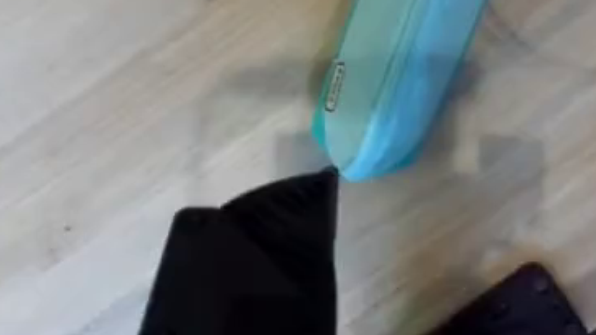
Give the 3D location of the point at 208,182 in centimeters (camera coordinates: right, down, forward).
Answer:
(-6.5, 1.0, 43.9)

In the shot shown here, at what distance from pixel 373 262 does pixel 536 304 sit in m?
0.12

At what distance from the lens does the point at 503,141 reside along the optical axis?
424 mm

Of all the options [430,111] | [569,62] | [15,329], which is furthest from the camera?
[15,329]

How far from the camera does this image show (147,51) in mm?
432

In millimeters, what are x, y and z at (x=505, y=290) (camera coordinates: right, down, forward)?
(152, 89, 429)

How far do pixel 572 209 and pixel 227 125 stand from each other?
260 mm

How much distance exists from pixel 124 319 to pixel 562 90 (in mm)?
361

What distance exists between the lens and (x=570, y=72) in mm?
416

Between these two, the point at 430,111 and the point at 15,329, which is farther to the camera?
the point at 15,329

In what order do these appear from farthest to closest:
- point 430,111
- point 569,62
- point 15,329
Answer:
point 15,329 → point 569,62 → point 430,111

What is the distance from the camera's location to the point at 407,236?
436 millimetres

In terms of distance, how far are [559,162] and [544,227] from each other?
49 mm

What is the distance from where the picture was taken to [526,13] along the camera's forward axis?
0.41 meters

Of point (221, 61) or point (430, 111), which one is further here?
point (221, 61)

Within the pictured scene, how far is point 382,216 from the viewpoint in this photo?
43.5 centimetres

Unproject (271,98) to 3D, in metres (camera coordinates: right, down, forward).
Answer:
(-0.018, -0.050, 0.430)

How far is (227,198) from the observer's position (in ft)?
1.44

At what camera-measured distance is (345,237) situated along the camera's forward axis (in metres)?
0.44

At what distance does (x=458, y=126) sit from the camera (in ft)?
1.39

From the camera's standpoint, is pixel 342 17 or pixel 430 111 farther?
pixel 342 17

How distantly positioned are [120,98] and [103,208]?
8.0 centimetres

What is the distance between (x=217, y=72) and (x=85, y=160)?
0.12 meters
